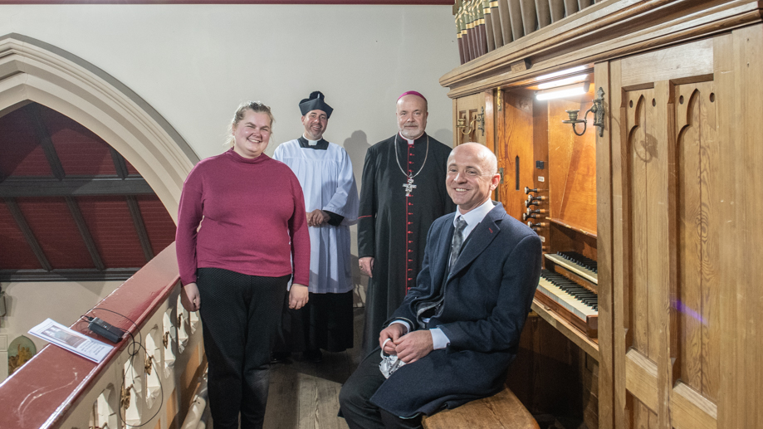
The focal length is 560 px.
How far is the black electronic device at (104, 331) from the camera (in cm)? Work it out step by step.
Edge pixels: (89, 321), (122, 338)
Actual size ≈ 11.2 cm
Apparent size = sqrt((122 - 89)^2 + (338 - 321)^2) = 37 px
Depth = focal length * actual size / apparent size = 560 * 11.2 / 37 = 169.5 cm
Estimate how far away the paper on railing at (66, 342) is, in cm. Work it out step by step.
Edge pixels: (37, 325), (106, 355)
Actual size ≈ 21.3 cm
Apparent size = sqrt((106 - 37)^2 + (355 - 325)^2) = 75 px
Depth = focal length * actual size / apparent size = 560 * 21.3 / 75 = 159.0 cm
